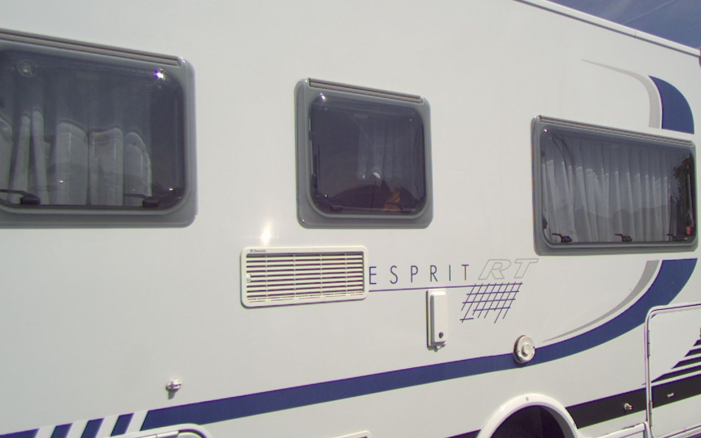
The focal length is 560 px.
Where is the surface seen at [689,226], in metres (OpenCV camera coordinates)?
(2.00, 0.04, 3.19)

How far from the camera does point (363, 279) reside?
2020mm

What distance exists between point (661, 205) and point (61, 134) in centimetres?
310

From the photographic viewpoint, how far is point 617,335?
9.02 ft

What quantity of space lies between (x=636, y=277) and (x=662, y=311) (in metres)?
0.34

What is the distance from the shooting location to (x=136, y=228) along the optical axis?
158 cm

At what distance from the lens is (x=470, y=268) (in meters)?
2.27

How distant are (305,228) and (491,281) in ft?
2.88

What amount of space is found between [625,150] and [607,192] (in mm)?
295

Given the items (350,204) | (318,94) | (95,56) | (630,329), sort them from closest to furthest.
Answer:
(95,56), (318,94), (630,329), (350,204)

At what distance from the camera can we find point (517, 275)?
2409 mm

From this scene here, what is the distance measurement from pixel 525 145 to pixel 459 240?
1.85ft

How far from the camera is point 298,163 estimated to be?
1948 millimetres

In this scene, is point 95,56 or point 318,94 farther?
point 318,94

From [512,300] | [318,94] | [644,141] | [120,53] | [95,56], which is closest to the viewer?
[95,56]

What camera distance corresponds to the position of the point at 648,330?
2888 mm

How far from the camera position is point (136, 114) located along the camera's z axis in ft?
5.98

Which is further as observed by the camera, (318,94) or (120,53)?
(318,94)

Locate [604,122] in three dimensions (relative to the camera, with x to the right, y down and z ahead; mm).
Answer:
(1293, -470, 2785)

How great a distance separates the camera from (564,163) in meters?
2.80

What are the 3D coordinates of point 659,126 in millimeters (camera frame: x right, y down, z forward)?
(1707, -491, 3015)

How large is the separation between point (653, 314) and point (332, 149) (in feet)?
7.26

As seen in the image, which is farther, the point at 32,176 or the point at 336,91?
the point at 336,91
